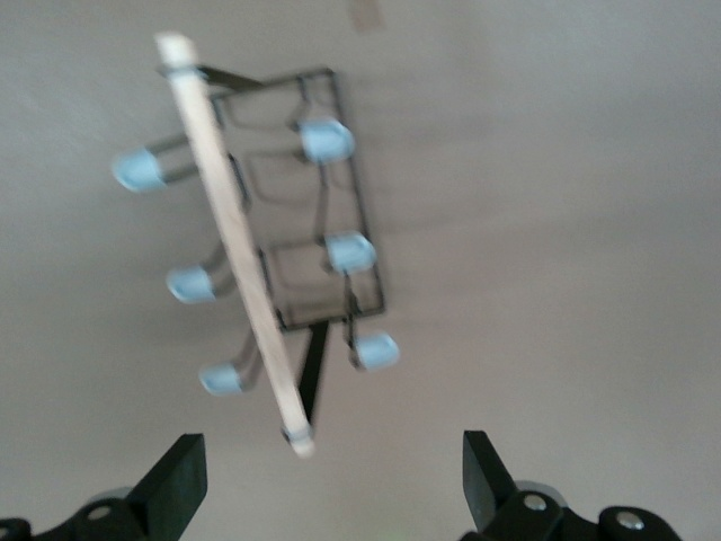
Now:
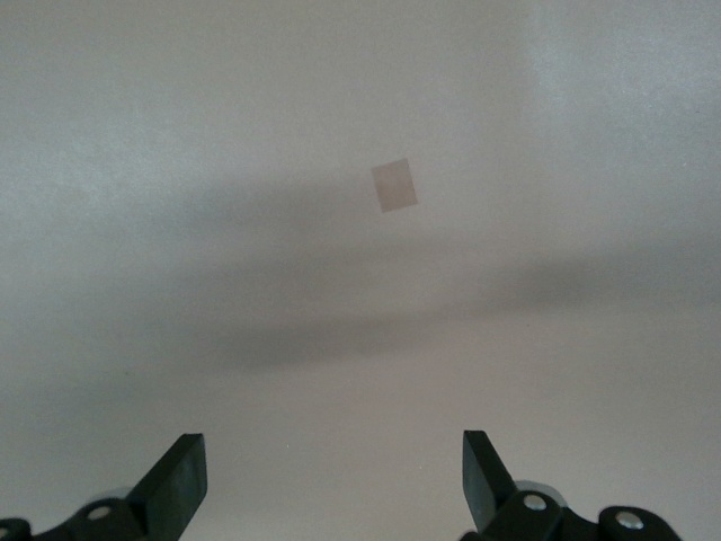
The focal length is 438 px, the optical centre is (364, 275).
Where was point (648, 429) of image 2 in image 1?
[563, 219]
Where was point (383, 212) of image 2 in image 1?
[355, 34]
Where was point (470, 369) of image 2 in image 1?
[427, 172]
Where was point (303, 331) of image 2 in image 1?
[292, 144]
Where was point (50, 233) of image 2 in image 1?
[67, 59]
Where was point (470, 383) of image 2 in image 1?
[427, 185]
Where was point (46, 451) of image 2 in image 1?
[70, 270]
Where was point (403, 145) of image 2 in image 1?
out of view
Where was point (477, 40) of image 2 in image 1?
out of view
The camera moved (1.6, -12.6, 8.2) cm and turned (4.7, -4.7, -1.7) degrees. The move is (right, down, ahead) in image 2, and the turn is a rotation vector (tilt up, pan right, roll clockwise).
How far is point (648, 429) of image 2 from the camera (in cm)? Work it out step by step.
In image 1: (563, 219)
Lens distortion: small
Corrected for the turn = (563, 219) rotated by (-4.7, 4.7, 1.7) degrees = (608, 260)
Disparity in y = 260 - 429 = -169 px
Pixels from centre = 260 - 275 = -15 px
Depth = (focal length × move down - pixels from centre × move ahead) / disparity = (438 × (-12.6) - (-15) × 8.2) / (-169) = (-5518.8 - (-123)) / (-169) = -5395.8 / (-169) = 31.9 cm
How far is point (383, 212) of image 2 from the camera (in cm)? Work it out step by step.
In image 1: (355, 34)
Lens distortion: small
Corrected for the turn = (355, 34) rotated by (-4.7, 4.7, 1.7) degrees = (397, 79)
Disparity in y = 79 - 212 = -133 px
Pixels from centre = 79 - 275 = -196 px
Depth = (focal length × move down - pixels from centre × move ahead) / disparity = (438 × (-12.6) - (-196) × 8.2) / (-133) = (-5518.8 - (-1607.2)) / (-133) = -3911.6 / (-133) = 29.4 cm
